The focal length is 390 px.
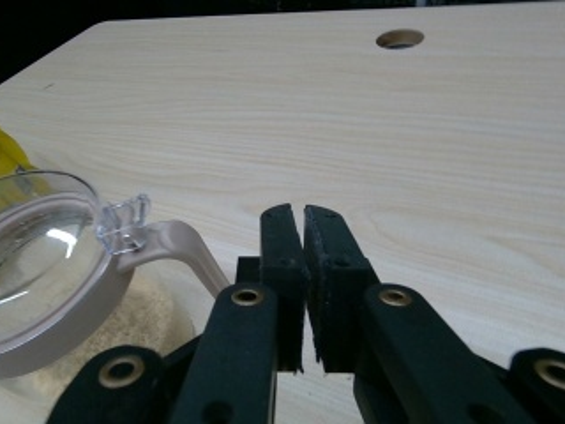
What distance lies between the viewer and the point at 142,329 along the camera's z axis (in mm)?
179

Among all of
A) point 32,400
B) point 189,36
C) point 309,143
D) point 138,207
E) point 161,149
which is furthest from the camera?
point 189,36

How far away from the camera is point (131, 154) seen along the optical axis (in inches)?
14.00

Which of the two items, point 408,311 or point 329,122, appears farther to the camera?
point 329,122

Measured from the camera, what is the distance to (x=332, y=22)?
48.2cm

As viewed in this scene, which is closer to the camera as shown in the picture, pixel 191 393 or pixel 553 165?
pixel 191 393

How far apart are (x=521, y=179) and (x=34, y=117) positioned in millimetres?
505

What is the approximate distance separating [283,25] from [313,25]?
0.140 feet

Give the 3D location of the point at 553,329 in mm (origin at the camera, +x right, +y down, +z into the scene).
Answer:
(130, 56, 189)

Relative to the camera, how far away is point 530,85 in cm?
32.4

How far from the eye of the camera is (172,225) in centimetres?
15.1

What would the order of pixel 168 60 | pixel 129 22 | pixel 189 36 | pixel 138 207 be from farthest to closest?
1. pixel 129 22
2. pixel 189 36
3. pixel 168 60
4. pixel 138 207

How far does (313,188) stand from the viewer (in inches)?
11.17

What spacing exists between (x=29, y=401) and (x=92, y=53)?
0.522 m

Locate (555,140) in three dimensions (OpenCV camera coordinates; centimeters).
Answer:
(19.0, -5.0, 27.6)

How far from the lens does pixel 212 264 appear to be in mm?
167

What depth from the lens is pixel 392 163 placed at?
0.942 feet

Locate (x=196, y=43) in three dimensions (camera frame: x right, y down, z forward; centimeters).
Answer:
(-11.7, -23.0, 51.6)

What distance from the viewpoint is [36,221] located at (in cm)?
17.2

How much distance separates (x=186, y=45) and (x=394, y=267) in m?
0.440

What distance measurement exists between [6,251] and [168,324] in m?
0.081

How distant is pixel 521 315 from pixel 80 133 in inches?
16.44
